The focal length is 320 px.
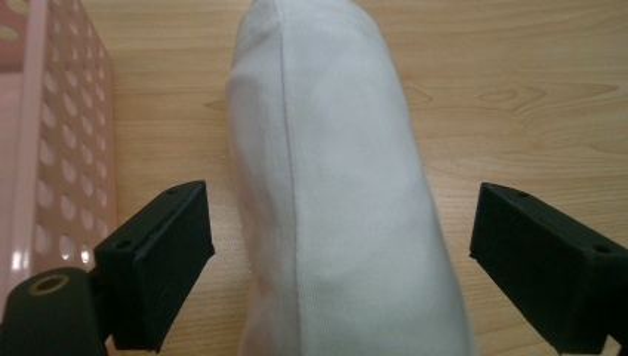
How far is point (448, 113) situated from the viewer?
0.229 metres

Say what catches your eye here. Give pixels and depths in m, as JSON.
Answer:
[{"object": "white cloth", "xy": [333, 184], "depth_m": 0.083}]

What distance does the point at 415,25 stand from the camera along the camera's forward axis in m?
0.260

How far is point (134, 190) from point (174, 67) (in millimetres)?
88

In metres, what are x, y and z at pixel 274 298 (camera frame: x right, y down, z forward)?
(-0.009, 0.029, 0.077)

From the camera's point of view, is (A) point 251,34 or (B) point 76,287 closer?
(B) point 76,287

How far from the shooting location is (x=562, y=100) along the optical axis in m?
0.250

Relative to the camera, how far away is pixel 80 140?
138 millimetres

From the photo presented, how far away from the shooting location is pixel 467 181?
0.690 feet

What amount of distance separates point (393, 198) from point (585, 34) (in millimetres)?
329

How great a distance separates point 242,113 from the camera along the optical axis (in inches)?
4.34

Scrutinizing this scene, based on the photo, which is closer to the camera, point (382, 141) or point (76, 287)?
point (76, 287)

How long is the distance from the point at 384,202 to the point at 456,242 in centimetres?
13.4

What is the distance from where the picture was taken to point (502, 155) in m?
0.222

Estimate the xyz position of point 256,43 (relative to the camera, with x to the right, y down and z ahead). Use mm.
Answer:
(-23, -54, 128)

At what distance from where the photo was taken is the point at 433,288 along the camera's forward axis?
75 mm

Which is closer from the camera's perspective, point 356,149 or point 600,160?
point 356,149

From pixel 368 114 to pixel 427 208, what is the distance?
3.2 cm
